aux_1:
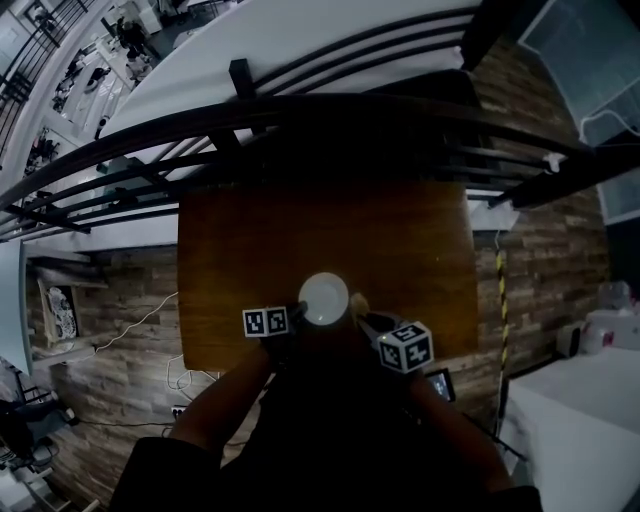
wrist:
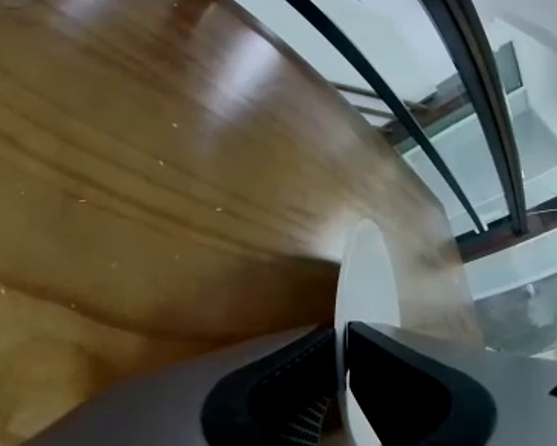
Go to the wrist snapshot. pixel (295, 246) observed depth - 15.7 cm.
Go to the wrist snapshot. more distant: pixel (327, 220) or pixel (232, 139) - Pixel (327, 220).
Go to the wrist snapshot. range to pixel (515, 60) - 164.5 cm.
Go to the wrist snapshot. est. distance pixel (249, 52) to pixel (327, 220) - 19.4 cm.
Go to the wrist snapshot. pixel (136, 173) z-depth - 11.1 cm.
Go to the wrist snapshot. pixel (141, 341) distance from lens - 8.6 cm.
